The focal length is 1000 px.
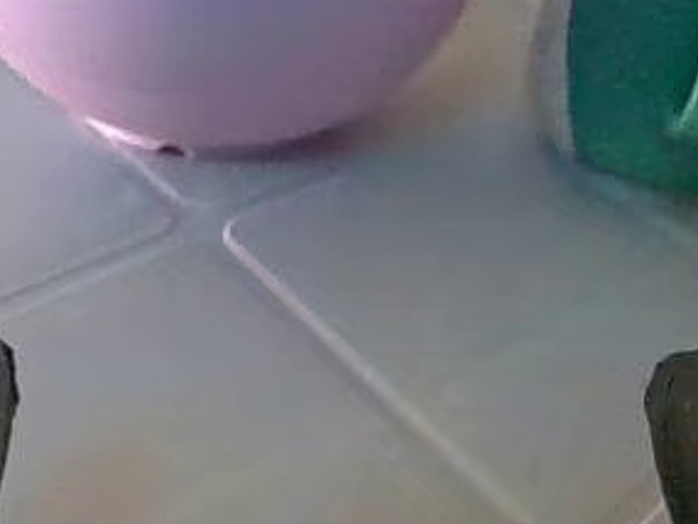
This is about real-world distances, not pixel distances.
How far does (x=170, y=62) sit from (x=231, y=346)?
0.069 metres

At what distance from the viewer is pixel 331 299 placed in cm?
19.9

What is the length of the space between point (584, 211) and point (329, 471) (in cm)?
12.1

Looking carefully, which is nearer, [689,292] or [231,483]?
[231,483]

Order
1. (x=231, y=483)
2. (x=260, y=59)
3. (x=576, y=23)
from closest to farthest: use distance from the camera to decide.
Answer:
(x=231, y=483)
(x=260, y=59)
(x=576, y=23)

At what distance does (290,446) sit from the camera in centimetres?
15.9

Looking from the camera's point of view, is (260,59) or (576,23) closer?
(260,59)

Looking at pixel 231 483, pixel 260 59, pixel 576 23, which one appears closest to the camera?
pixel 231 483

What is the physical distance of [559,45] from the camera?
0.266 meters

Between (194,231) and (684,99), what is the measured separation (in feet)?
0.401

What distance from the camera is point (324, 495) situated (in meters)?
0.151

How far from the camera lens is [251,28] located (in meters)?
0.204

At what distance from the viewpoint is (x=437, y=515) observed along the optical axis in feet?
0.499

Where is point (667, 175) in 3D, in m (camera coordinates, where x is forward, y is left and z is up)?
(0.261, -0.079, 0.022)

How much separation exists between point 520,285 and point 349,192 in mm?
48

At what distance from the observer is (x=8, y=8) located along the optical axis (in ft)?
0.705

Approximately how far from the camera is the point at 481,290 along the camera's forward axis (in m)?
0.212

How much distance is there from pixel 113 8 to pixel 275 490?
110 mm

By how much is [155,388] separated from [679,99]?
0.152m

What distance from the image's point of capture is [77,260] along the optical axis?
19.7 centimetres

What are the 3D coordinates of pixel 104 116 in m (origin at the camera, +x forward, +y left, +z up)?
(0.235, 0.059, 0.035)

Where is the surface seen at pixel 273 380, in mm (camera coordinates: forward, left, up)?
(174, 14, -21)

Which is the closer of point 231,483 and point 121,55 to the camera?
point 231,483
